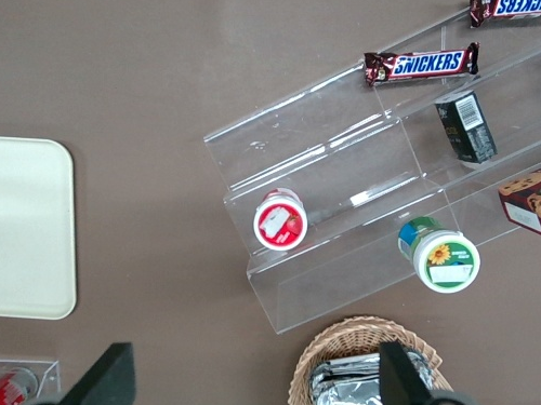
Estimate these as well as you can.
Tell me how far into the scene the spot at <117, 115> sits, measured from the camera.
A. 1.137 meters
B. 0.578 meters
B. 0.578 meters
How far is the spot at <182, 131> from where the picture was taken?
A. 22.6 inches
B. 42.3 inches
A. 22.6 inches
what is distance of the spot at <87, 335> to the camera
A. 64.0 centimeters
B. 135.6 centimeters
A. 64.0 centimeters
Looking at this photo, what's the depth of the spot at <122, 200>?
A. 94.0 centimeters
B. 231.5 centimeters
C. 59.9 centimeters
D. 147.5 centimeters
C. 59.9 centimeters
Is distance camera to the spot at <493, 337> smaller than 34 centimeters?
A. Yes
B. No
B. No
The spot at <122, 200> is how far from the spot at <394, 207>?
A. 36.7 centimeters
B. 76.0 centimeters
A. 36.7 centimeters
